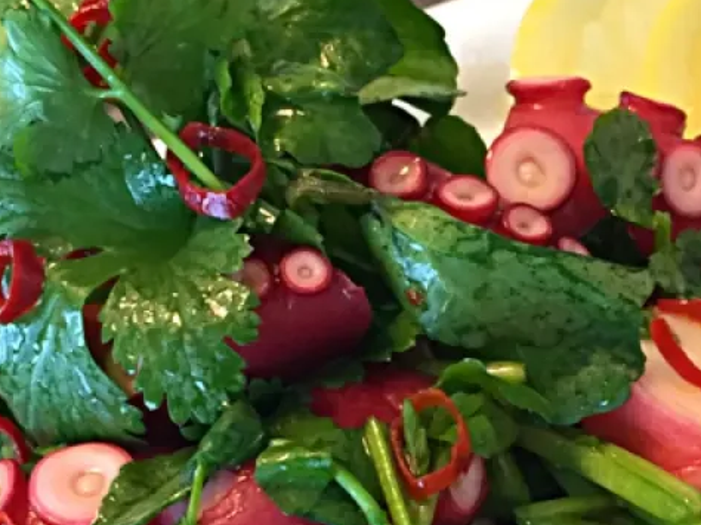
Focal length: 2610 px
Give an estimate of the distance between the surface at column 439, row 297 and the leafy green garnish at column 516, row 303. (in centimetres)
1.1 cm
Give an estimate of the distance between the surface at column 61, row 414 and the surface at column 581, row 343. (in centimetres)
7.4 cm
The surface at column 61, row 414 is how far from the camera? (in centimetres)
36.8 cm
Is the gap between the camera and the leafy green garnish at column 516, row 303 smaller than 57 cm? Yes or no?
Yes
